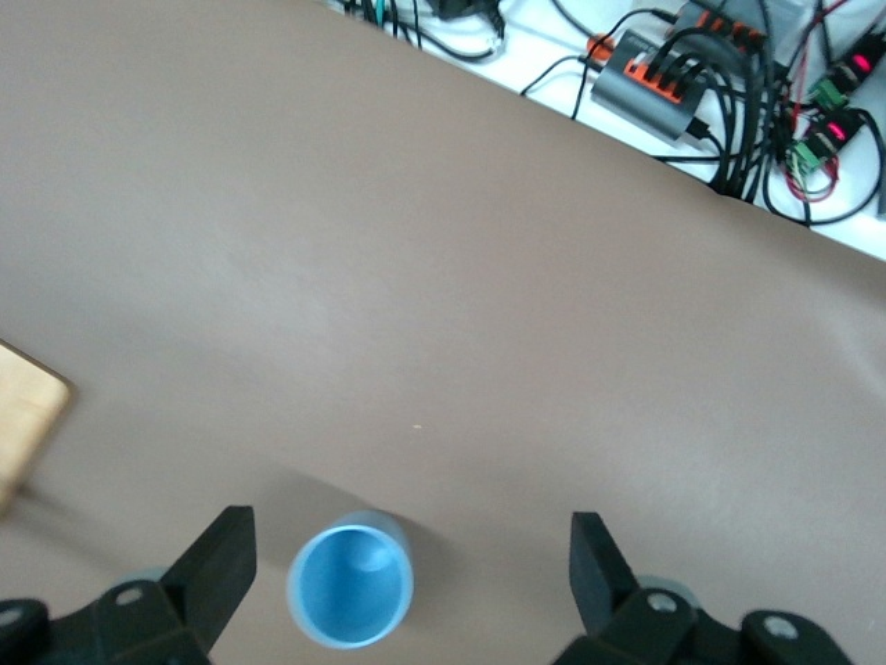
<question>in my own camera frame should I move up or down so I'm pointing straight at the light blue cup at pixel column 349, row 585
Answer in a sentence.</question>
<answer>Go down.</answer>
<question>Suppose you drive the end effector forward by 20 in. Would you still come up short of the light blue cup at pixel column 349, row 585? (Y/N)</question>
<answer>N</answer>
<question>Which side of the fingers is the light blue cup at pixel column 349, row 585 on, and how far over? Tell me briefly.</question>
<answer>2.7 in left.</answer>
